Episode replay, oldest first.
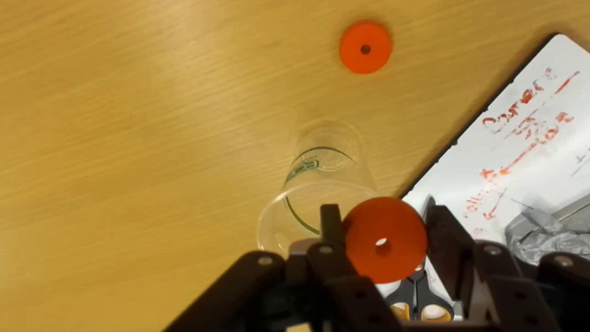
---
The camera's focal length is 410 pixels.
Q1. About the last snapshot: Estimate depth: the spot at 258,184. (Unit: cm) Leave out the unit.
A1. 37.3

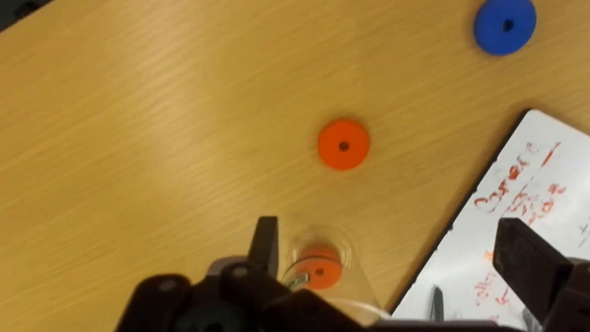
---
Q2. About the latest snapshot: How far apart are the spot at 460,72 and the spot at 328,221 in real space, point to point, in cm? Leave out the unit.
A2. 14.8

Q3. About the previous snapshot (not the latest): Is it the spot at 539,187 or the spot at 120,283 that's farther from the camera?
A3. spot at 120,283

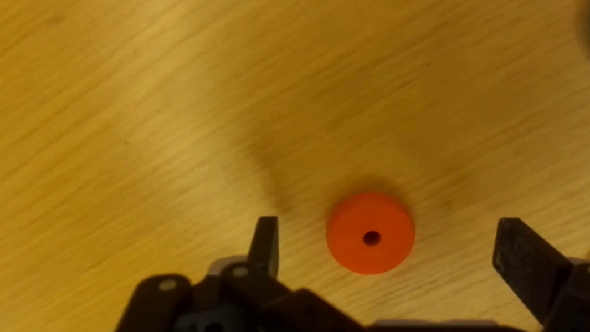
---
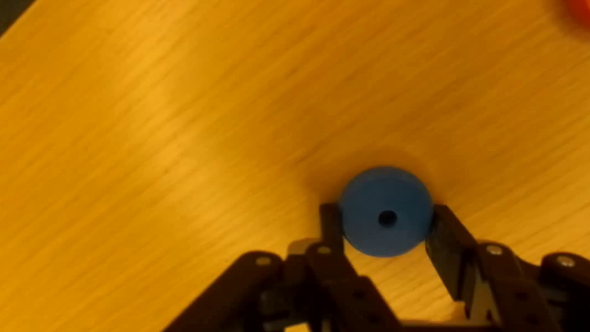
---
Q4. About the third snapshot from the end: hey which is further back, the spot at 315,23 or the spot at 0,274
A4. spot at 0,274

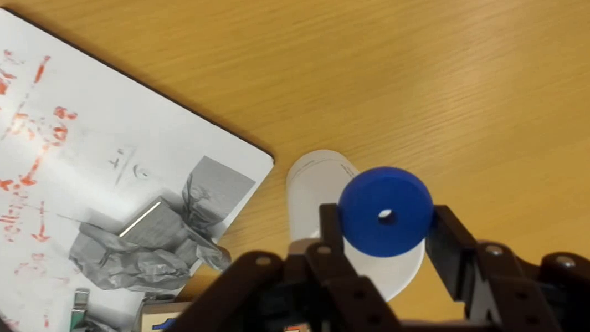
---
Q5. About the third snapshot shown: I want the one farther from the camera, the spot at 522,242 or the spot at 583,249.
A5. spot at 583,249

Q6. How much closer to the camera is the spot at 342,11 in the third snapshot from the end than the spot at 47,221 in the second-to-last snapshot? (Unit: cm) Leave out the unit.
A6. 3.3

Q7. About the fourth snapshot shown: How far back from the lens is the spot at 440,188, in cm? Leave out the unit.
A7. 16.6

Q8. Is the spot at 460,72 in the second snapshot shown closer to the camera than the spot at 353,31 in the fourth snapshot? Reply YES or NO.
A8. NO

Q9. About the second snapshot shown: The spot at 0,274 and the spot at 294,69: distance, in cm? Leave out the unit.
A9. 30.1

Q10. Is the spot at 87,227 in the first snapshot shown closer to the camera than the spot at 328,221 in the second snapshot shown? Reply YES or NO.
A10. NO

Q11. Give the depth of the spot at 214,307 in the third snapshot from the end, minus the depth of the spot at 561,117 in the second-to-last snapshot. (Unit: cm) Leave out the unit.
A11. -4.3

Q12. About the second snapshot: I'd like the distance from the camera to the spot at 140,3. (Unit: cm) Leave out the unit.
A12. 27.0

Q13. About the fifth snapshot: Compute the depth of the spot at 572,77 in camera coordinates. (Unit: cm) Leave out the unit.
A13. 33.9

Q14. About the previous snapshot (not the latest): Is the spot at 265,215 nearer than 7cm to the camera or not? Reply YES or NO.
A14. NO

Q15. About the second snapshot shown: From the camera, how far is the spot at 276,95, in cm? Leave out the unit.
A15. 28.9

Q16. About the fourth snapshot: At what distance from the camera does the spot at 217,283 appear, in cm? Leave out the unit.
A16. 10.8

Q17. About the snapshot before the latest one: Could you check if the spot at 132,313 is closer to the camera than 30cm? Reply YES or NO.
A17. YES

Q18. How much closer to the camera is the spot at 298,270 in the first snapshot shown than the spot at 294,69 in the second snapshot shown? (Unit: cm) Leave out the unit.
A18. 16.0

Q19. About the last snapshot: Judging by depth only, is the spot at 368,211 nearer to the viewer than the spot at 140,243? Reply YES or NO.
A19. YES

